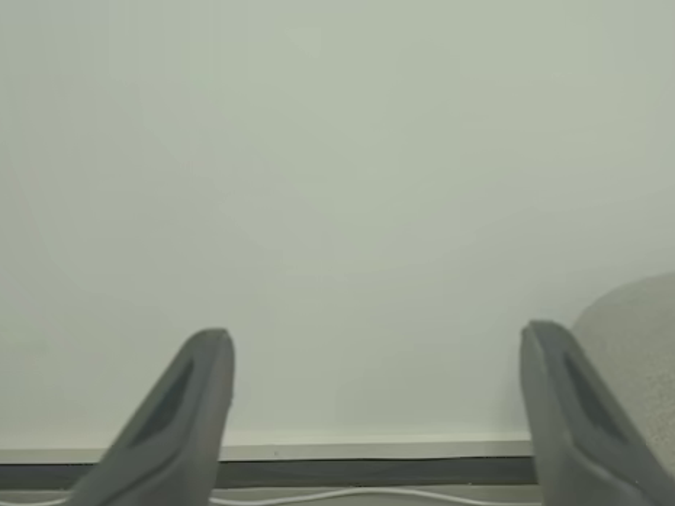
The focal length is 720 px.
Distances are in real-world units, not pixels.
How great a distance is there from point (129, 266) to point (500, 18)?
465mm

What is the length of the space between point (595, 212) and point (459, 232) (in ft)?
0.440

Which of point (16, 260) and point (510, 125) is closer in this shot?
point (510, 125)

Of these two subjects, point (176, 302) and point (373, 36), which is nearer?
point (373, 36)

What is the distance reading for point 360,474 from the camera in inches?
34.76

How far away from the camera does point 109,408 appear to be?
2.955 ft

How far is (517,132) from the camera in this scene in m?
0.666

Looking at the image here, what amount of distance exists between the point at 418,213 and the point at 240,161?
0.186 metres

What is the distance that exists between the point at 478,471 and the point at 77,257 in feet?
1.744

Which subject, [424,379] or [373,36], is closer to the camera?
[373,36]

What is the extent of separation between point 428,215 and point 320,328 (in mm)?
187

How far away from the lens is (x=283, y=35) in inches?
25.85

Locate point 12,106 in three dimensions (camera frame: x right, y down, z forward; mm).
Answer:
(-327, -147, 728)

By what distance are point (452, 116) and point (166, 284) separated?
0.365 meters

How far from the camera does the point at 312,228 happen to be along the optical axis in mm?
744

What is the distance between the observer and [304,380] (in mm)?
839

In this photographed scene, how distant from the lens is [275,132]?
2.299 feet

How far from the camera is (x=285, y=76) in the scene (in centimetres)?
67.3

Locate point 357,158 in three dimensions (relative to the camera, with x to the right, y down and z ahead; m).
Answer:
(0.017, -0.092, 0.701)

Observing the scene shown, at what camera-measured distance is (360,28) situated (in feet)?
2.112

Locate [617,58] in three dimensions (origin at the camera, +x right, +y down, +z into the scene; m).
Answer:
(0.243, -0.171, 0.621)
